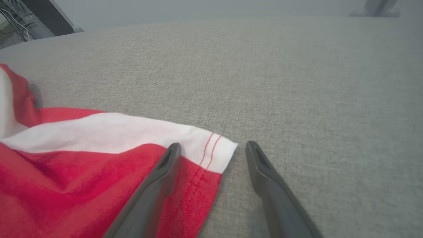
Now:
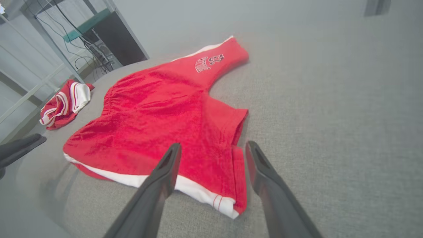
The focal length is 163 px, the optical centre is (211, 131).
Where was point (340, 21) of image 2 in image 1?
[371, 25]
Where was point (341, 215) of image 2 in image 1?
out of view
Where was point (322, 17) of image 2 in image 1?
out of view
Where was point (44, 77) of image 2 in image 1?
out of view
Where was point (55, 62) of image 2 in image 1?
out of view
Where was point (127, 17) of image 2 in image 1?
out of view
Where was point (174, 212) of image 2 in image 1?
out of view
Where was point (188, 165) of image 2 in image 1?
out of view
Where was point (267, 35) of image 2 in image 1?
[236, 27]
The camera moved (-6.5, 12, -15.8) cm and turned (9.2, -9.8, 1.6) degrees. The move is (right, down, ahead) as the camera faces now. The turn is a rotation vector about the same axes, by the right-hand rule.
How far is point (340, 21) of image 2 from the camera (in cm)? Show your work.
Same point in image 1: (371, 25)
Lens distortion: too large to triangulate
Depth ≈ 29.1 cm
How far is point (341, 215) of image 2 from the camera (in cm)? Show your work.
Same point in image 1: out of view, so can't triangulate
Depth ≈ 12.8 cm
